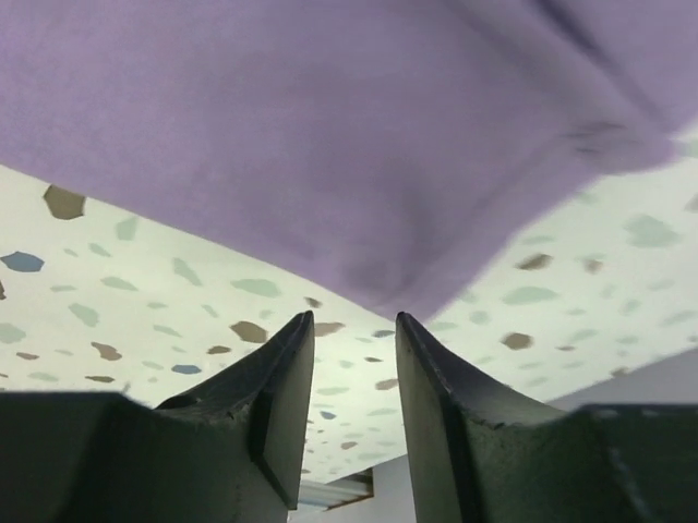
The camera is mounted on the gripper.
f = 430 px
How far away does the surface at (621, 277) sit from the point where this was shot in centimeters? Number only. 18.0
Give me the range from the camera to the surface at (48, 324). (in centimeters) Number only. 20.1
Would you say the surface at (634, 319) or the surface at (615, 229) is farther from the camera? surface at (634, 319)
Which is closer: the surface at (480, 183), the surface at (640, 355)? surface at (480, 183)
